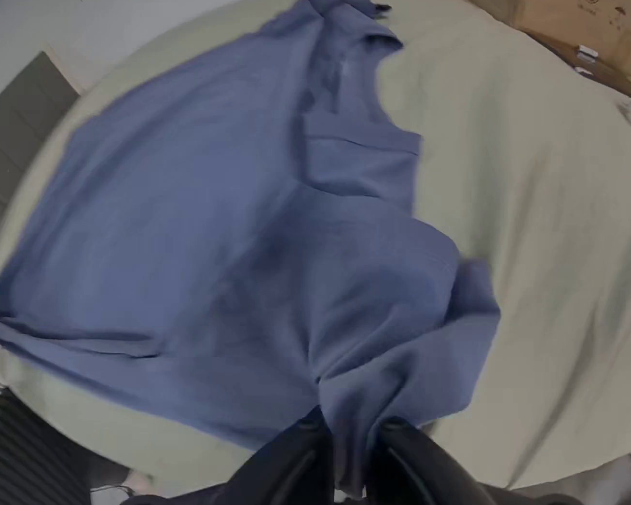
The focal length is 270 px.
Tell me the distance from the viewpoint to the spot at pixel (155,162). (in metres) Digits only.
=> 0.226
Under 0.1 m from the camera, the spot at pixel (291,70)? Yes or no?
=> no
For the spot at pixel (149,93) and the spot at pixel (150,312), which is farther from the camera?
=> spot at pixel (149,93)
